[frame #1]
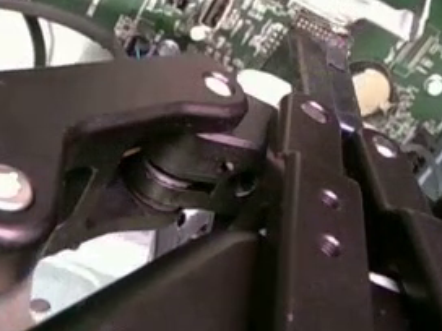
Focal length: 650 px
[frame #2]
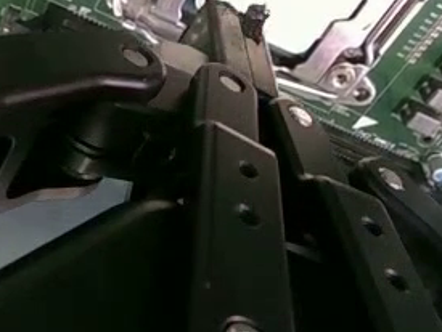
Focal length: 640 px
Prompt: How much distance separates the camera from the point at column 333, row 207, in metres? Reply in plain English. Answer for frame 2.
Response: In camera coordinates, the point at column 333, row 207 has a depth of 0.097 m.

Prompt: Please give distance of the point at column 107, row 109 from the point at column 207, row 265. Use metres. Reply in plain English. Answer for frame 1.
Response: The direct distance between the point at column 107, row 109 and the point at column 207, row 265 works out to 0.028 m.

